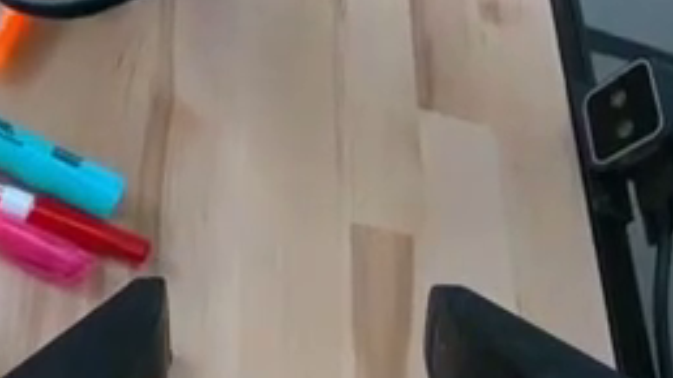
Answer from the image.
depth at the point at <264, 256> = 13.7 inches
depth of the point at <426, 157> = 16.3 inches
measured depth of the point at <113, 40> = 14.3 inches
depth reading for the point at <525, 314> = 15.6 inches
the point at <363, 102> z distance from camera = 16.2 inches
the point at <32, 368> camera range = 3.0 inches
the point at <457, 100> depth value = 17.3 inches
